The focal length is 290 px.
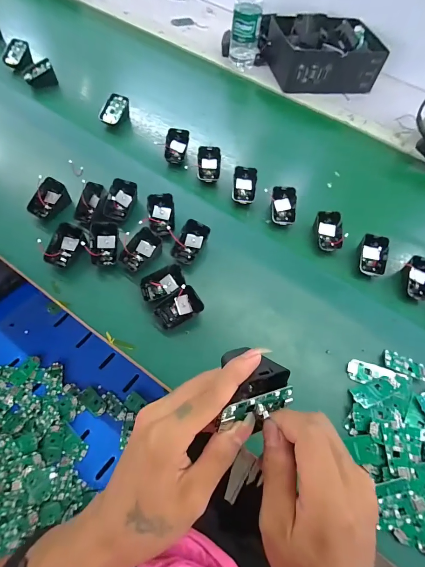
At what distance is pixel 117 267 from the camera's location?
0.48 m

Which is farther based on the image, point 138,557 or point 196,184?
point 196,184

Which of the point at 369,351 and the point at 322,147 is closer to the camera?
the point at 369,351

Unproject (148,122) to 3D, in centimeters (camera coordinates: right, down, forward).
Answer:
(-14.1, -35.7, 65.4)

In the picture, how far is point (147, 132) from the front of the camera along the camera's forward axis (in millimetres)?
651

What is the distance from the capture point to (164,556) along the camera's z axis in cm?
42.5

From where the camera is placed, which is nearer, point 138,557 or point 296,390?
point 138,557

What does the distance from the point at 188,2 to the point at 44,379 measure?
117.8cm

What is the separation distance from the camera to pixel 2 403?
0.58 m

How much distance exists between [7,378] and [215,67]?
898 millimetres

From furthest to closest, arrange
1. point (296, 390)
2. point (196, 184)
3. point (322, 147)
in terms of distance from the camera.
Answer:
point (322, 147)
point (196, 184)
point (296, 390)

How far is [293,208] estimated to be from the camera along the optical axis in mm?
532

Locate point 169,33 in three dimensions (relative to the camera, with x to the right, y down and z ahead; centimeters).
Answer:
(-12.1, -70.1, 82.9)

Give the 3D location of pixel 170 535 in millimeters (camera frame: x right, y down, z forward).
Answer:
(-25, 151, 177)

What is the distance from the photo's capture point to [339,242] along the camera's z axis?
50.4cm

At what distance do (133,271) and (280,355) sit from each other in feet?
0.87

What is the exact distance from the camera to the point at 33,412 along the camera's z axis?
577 millimetres

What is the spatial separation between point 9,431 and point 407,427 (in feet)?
2.19

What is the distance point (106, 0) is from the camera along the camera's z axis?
90.4cm

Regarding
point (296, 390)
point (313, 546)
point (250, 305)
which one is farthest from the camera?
point (250, 305)

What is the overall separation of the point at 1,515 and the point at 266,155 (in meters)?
1.04

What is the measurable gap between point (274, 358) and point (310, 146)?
0.69 meters

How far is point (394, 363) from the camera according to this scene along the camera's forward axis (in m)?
0.42
